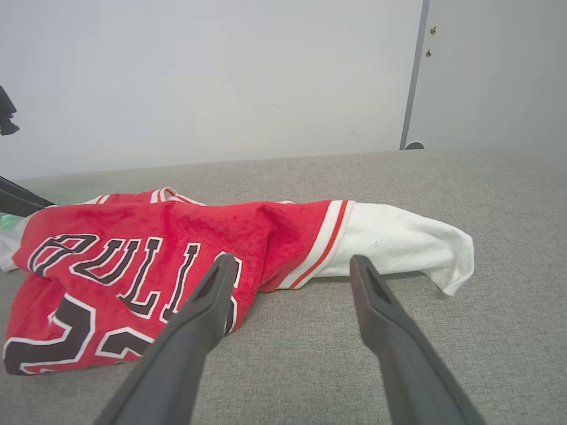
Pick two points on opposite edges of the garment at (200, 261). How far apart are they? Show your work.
Physical size ≈ 29.4 cm
Opposite edges: (15, 298), (424, 217)
Size in pixels = √((424 − 15)² + (298 − 217)²) = 417 px
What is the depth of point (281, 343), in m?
0.20
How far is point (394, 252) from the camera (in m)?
0.21
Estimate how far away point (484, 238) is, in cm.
26.7
